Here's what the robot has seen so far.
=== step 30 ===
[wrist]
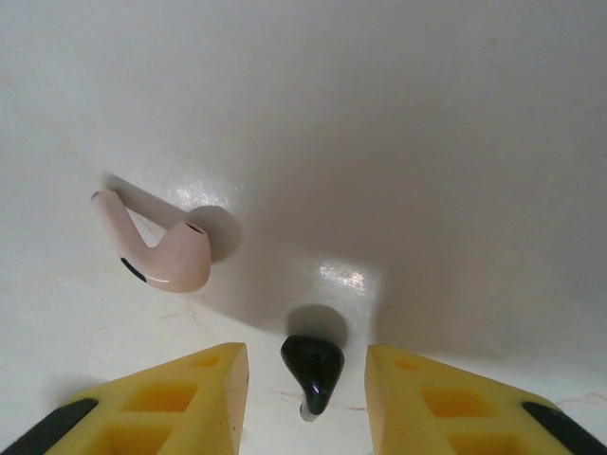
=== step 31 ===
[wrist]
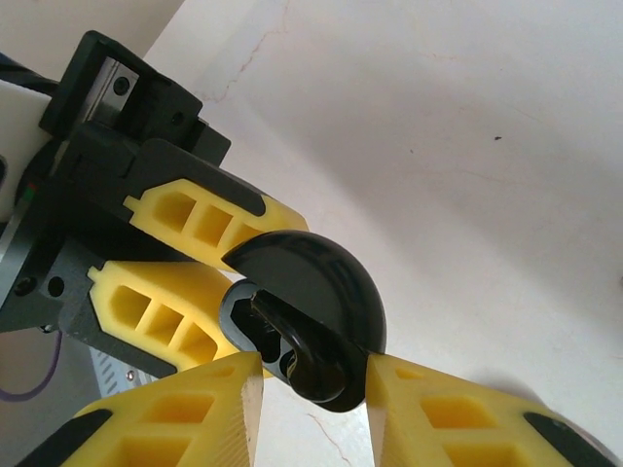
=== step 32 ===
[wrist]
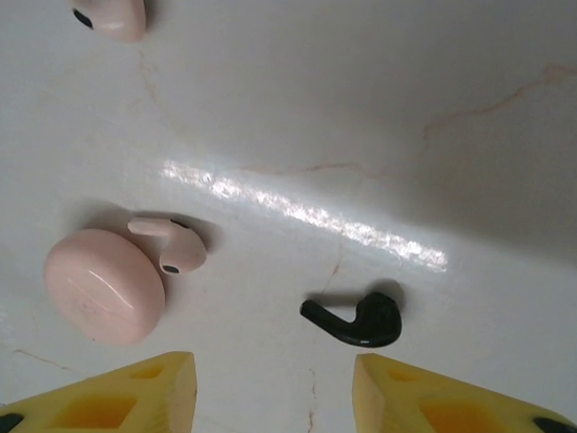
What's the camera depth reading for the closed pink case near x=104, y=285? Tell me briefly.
The closed pink case near x=104, y=285 sits about 142 millimeters away.
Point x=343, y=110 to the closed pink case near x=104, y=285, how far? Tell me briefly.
101 millimeters
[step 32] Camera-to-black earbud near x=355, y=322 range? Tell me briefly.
Roughly 133 millimeters from the viewpoint.
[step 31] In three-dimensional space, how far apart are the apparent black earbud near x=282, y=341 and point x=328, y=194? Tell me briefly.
Approximately 199 millimeters.
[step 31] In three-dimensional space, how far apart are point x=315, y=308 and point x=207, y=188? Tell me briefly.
~47 millimeters
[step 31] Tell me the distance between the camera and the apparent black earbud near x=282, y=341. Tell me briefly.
It's about 106 millimeters away.
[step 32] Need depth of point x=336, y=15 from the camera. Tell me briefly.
I'd estimate 102 millimeters.
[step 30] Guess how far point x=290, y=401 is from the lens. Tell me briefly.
Depth: 113 millimeters.
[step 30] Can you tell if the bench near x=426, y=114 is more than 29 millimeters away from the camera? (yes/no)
Yes.
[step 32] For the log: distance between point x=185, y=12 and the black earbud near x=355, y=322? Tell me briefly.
I get 105 millimeters.
